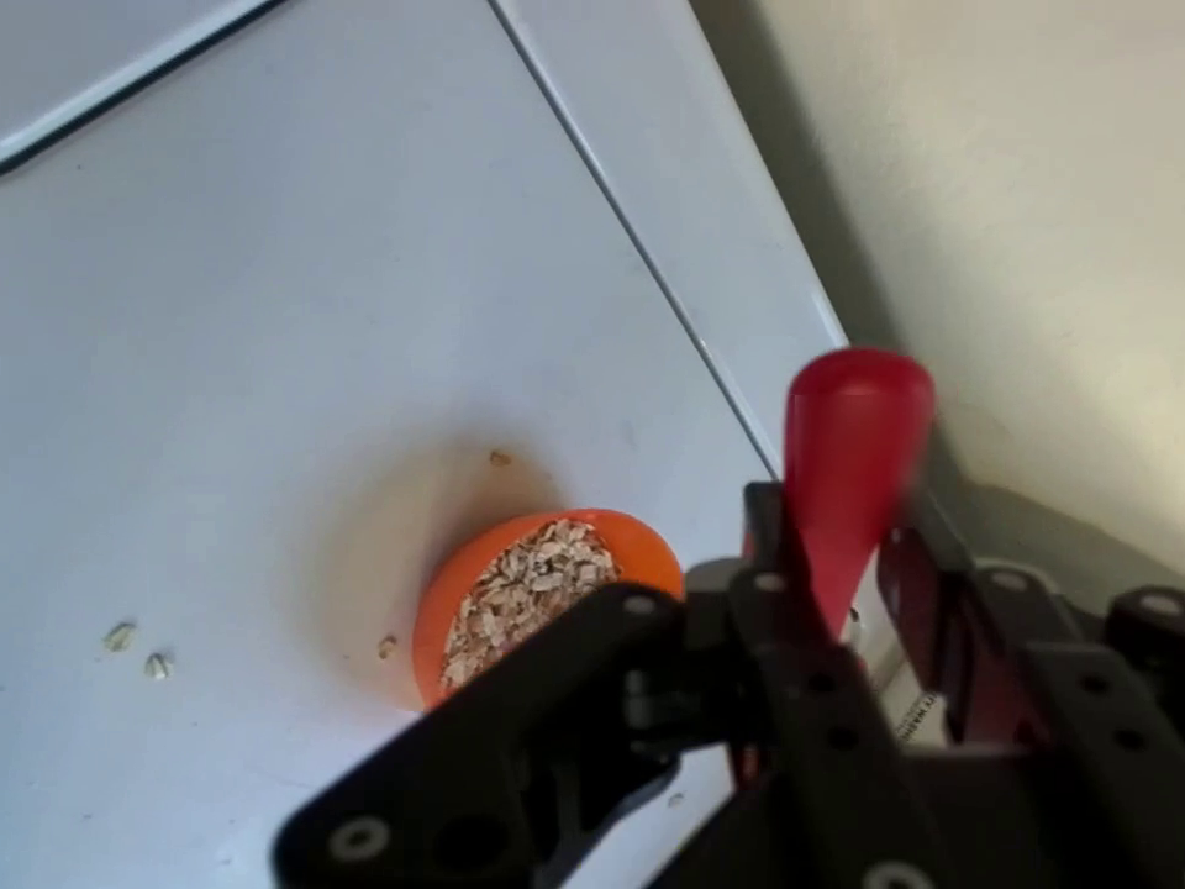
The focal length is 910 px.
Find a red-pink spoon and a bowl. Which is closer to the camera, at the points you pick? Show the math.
Red-pink spoon: pixel (860, 399), depth ≈ 14.2 cm
Bowl: pixel (641, 553), depth ≈ 39.9 cm
Compare the depths: 14.2 < 39.9
Closer: red-pink spoon
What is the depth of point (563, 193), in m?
0.380
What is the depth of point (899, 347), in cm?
59.6
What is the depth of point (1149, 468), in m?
0.526
